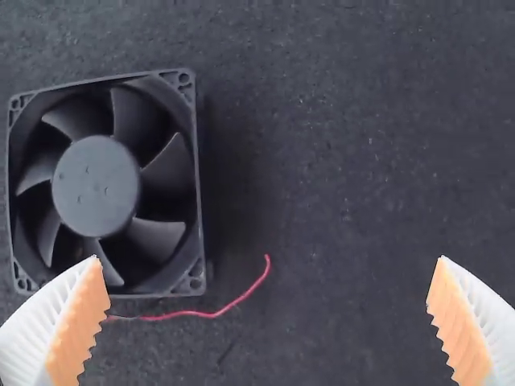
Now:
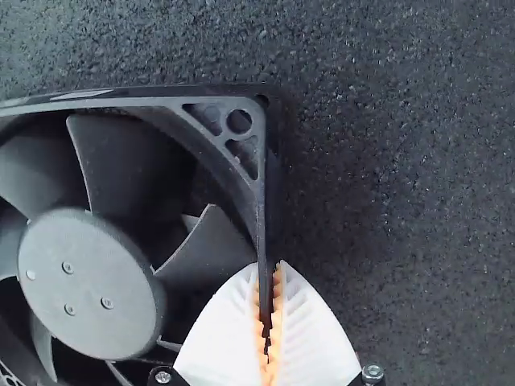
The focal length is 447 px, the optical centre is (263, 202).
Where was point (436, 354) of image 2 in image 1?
[356, 223]
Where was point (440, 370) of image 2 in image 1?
[363, 239]
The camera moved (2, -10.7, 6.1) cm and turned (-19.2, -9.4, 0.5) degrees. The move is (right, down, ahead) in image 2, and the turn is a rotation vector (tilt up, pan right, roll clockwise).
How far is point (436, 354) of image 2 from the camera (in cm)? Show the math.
In image 1: (356, 223)
Lens distortion: too large to triangulate
Depth by eye ≈ 12.6 cm
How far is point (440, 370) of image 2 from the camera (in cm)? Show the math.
In image 1: (363, 239)
Lens distortion: too large to triangulate
Depth by eye ≈ 12.8 cm
